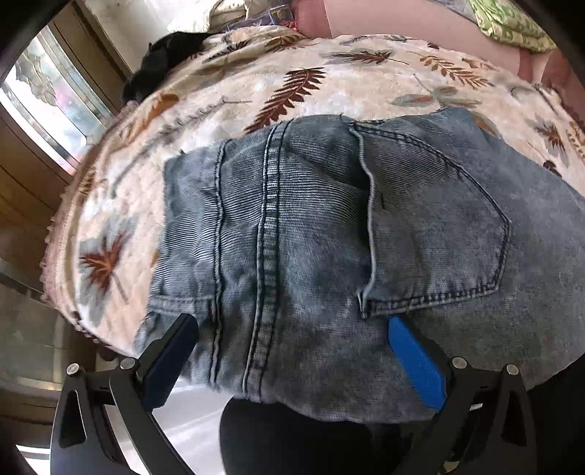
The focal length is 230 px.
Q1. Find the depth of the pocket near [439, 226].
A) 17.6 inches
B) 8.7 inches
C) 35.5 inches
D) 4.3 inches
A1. D

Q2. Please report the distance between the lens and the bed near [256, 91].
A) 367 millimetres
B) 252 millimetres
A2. B

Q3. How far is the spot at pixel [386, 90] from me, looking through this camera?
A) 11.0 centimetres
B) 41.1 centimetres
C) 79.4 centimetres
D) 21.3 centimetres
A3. D

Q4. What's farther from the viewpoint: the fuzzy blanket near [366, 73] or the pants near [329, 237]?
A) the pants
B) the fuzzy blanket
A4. B

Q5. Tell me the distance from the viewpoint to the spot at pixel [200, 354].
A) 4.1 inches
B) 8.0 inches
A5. A

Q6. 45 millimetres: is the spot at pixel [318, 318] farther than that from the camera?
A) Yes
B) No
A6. A

